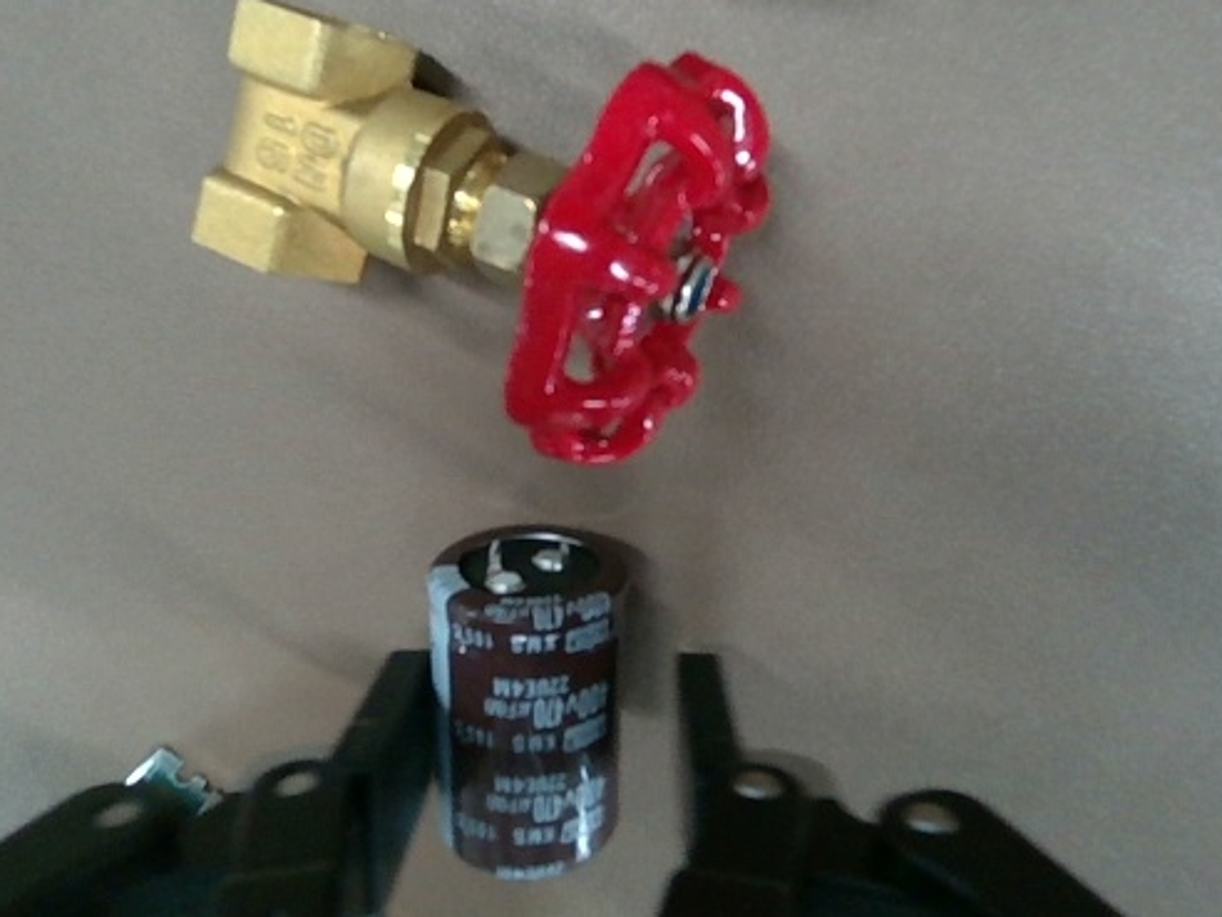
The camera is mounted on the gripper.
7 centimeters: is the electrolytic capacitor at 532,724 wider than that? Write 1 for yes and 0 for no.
0
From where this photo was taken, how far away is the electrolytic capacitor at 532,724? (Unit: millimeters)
Depth: 137 millimeters.
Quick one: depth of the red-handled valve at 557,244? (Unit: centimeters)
9.8 centimeters from the camera.
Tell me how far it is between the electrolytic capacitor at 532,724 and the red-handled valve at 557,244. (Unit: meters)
~0.074 meters
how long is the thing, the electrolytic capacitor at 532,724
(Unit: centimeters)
I make the electrolytic capacitor at 532,724 about 5.2 centimeters.
